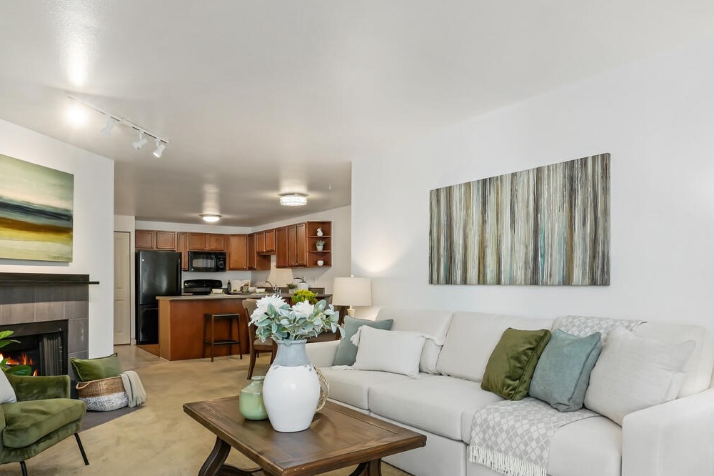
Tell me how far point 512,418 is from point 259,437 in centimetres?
114

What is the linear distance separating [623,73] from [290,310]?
2322 mm

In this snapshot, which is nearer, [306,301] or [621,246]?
[306,301]

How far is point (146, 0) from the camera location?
7.74 feet

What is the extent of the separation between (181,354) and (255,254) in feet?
10.5

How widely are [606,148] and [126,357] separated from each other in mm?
7039

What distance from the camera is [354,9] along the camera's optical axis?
2.40 meters

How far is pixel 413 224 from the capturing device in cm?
444

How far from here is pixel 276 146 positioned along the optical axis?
184 inches

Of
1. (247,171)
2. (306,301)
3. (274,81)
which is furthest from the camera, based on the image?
(247,171)

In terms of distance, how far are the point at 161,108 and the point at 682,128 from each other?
3.26m

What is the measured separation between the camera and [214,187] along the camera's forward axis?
256 inches

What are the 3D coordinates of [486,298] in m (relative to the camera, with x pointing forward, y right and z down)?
(3.70, 0.96, 0.45)

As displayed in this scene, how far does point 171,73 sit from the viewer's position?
3.15 metres

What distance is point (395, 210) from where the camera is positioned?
4.65m

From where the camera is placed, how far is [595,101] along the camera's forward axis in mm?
3072

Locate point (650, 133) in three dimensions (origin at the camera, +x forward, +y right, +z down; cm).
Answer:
(278, 162, -57)

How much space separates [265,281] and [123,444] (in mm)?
6010

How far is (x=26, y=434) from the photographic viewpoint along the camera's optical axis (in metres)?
2.54

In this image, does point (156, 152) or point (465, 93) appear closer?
point (465, 93)

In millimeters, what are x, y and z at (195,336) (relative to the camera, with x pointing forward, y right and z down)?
(7322, -2262, 1413)

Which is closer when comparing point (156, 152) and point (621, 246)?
point (621, 246)

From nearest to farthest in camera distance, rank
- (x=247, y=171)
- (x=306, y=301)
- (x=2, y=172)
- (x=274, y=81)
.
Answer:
(x=306, y=301), (x=274, y=81), (x=2, y=172), (x=247, y=171)
